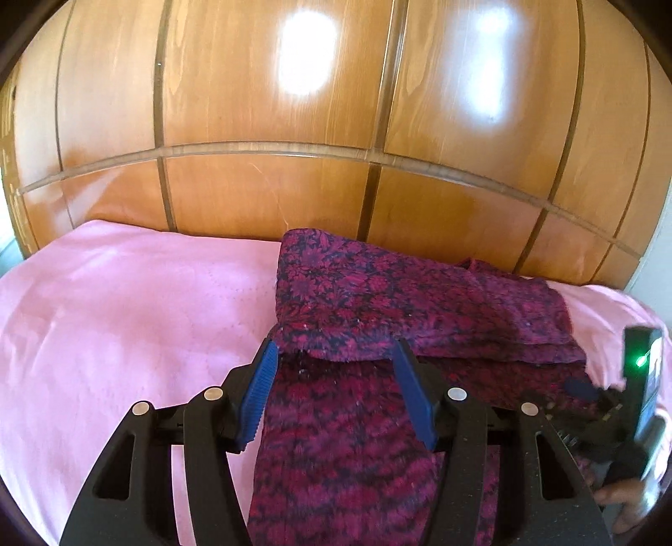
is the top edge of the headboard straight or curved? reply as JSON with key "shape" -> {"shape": "curved"}
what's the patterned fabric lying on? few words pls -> a bed with a pink sheet
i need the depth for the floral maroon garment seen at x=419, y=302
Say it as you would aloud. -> twenty-four centimetres
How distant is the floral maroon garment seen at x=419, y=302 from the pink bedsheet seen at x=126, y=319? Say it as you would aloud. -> thirty-three centimetres
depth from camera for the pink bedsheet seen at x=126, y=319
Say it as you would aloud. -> twenty-three centimetres
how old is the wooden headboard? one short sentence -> Can't tell its age from the photo.
